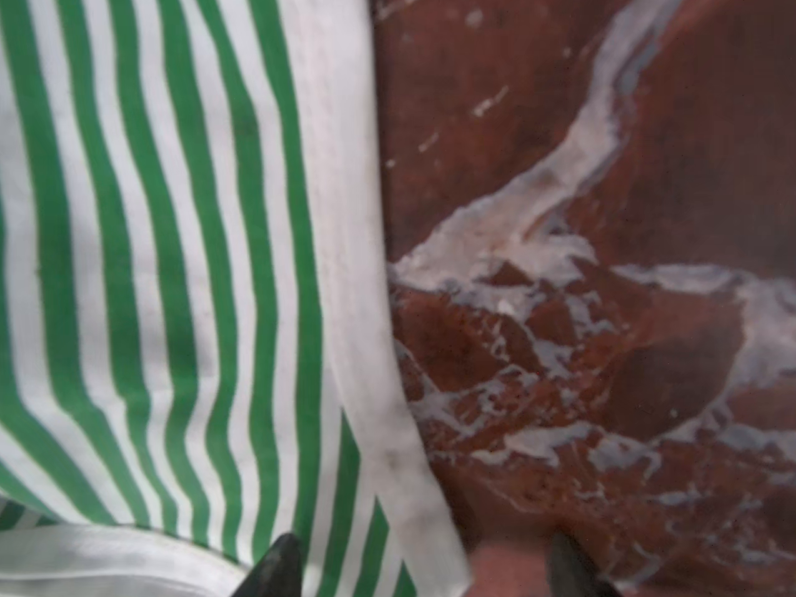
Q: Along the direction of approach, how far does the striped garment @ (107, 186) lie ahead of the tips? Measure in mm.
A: 20 mm
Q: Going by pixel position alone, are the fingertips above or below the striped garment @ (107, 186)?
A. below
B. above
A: A
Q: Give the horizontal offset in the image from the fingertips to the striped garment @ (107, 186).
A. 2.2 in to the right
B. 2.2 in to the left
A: B
